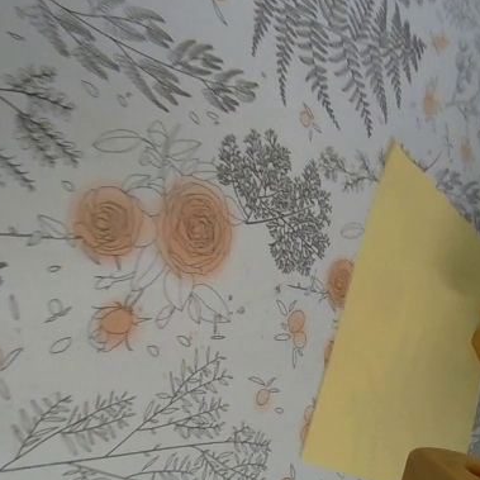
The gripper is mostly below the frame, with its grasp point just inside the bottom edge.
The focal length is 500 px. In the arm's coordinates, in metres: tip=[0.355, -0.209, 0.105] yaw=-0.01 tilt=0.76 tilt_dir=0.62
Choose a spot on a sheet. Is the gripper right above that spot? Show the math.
Sheet: at (410, 329)
Going straight down, the gripper lands at: (16, 390)
Offset right in the picture ≈ 0.255 m
Offset up in the picture ≈ 0.002 m
Picture right, in the arm's axes = (cos(yaw), sin(yaw)) = (cos(-0.01), sin(-0.01)) = (1.000, -0.010)
Picture up, in the arm's axes = (-sin(yaw), cos(yaw)) = (0.010, 1.000)
Move = offset right * picture right + offset up * picture up = 0.255 * (1.000, -0.010) + 0.002 * (0.010, 1.000) = (0.255, -0.001) m
Target = tip + move = (0.355, -0.209) + (0.255, -0.001) = (0.610, -0.210) m
Length of the move = sqrt(0.255^2 + (-0.001)^2) = 0.255 m
Lined up (within 0.02 m)? 0.255 >= 0.02, so no
